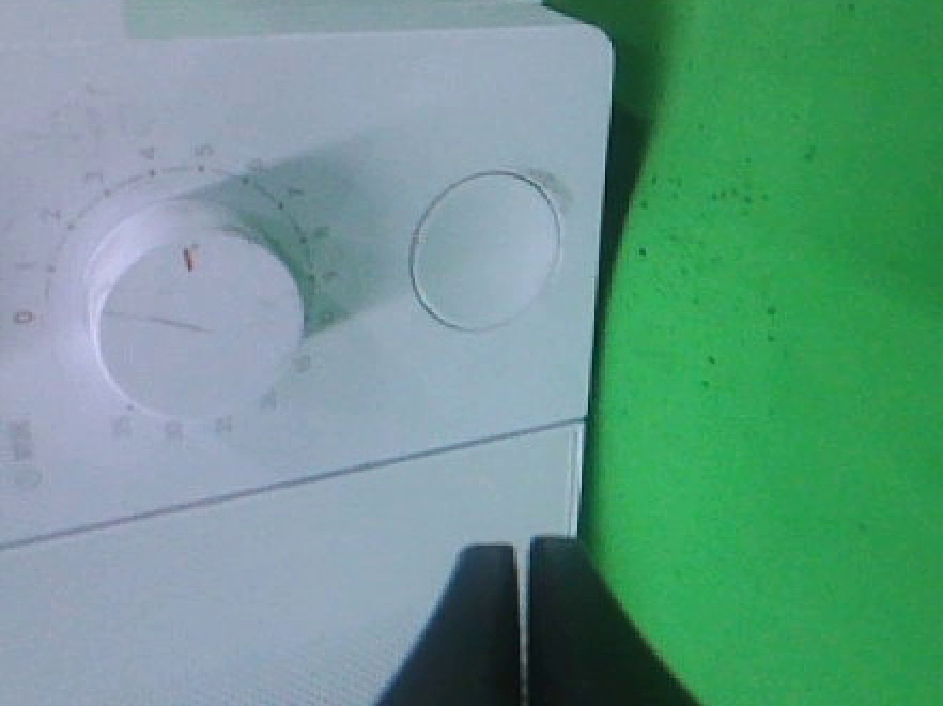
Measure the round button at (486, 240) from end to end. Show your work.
Actual size ≈ 3.4 cm
Edges: (486, 174), (486, 328)
Size in pixels = 328 − 174 = 154 px
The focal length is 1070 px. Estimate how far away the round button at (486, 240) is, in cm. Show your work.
Distance = focal length × actual size / size in pixels = 1070 × 3.4 / 154 = 23.6 cm
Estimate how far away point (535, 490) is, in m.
0.257
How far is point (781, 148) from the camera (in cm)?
19.8
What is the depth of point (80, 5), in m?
0.212
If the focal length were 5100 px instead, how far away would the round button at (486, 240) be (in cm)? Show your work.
Distance = focal length × actual size / size in pixels = 5100 × 3.4 / 154 = 112.6 cm
